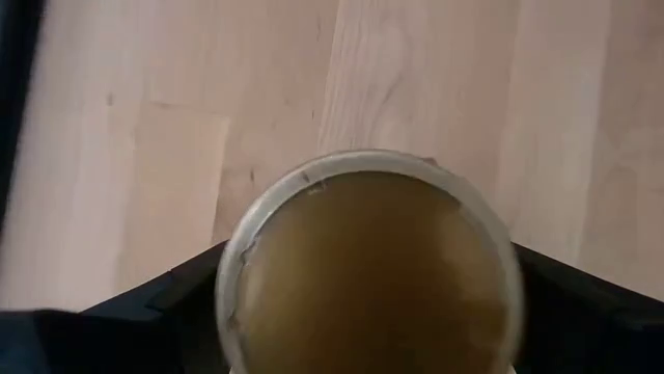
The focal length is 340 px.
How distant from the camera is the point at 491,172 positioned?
6.59 inches

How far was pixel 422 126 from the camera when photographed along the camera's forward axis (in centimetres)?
17.0

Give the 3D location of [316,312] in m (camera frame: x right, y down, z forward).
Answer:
(-0.004, 0.027, 0.075)

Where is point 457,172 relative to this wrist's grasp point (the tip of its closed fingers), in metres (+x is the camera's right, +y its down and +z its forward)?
(0.051, -0.028, 0.058)

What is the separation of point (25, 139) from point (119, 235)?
0.073 m

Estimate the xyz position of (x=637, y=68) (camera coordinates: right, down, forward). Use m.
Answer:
(0.152, -0.061, 0.167)

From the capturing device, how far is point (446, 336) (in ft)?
0.245

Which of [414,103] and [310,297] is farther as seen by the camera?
[414,103]

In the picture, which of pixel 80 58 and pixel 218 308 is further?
pixel 80 58

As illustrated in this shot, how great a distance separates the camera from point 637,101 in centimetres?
16.6

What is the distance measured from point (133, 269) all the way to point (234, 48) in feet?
0.415

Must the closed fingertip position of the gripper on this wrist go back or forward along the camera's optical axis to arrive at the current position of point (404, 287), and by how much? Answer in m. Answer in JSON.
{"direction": "back", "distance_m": 0.034}

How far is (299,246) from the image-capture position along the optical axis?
0.076 metres

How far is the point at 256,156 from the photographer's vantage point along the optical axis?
172 mm

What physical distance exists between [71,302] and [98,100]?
107mm

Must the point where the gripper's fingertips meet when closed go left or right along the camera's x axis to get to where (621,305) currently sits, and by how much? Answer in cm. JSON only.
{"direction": "right", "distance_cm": 4.2}

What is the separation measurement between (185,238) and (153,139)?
5.4cm

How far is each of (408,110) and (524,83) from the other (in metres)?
0.060

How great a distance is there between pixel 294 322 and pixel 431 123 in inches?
5.05

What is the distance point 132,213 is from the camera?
17.4 cm

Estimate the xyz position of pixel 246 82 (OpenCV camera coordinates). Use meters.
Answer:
(-0.046, -0.056, 0.174)

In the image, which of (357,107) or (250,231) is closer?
(250,231)

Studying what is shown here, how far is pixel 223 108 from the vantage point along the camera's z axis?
0.174 m

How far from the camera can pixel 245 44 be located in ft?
0.575

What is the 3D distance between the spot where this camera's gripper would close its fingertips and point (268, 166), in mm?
83
